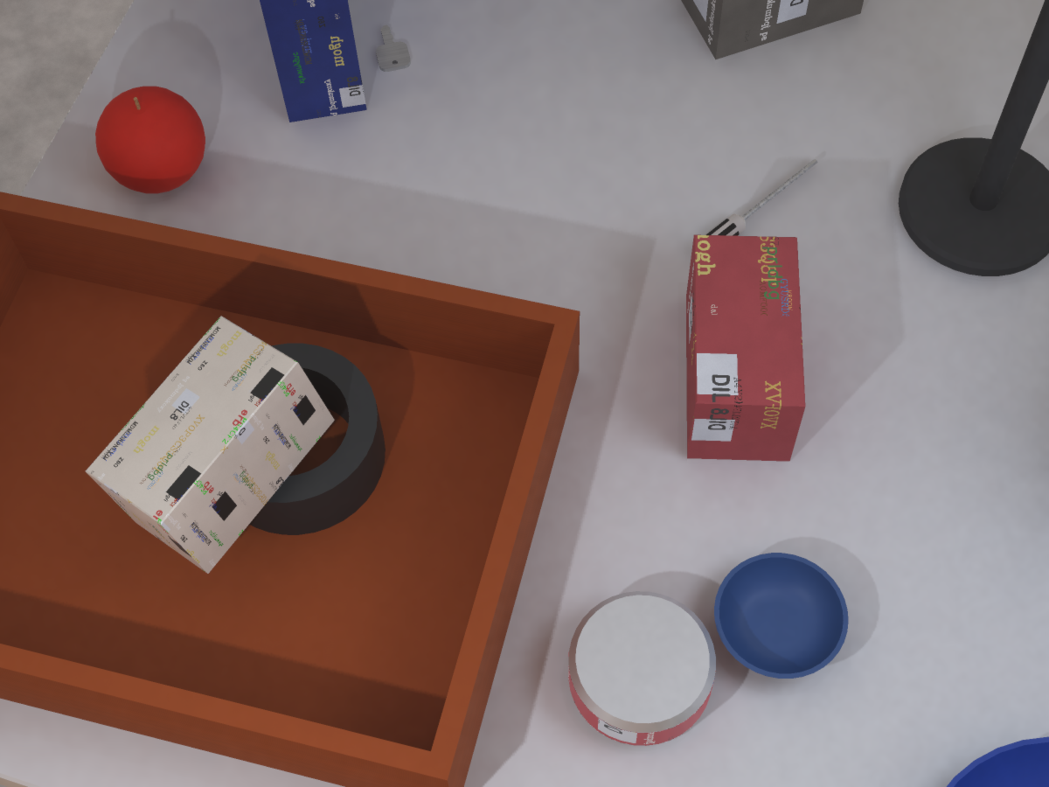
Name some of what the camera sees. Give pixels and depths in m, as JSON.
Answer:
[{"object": "can", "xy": [641, 668], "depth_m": 0.887}, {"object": "key", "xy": [392, 52], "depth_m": 1.155}]

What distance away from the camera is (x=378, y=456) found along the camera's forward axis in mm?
969

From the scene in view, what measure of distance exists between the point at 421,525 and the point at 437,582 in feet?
0.132

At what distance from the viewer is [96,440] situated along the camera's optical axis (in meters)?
1.003

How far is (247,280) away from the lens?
1004 mm

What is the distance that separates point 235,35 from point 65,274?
9.39 inches

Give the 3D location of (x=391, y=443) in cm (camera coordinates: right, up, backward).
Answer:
(-8.6, -3.2, -99.7)

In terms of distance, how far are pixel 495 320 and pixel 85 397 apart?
0.917 feet

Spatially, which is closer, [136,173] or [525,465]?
[525,465]

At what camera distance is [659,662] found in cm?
88.9

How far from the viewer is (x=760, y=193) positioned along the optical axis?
1089 millimetres

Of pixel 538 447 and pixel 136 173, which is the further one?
pixel 136 173

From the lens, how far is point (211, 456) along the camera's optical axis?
855mm

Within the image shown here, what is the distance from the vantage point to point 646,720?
2.862ft

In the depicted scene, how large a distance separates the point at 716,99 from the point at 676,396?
0.821 ft

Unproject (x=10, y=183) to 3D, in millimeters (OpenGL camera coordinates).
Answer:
(-651, 266, -1963)

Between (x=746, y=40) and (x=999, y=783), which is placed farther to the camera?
(x=746, y=40)

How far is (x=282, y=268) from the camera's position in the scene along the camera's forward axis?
979 millimetres
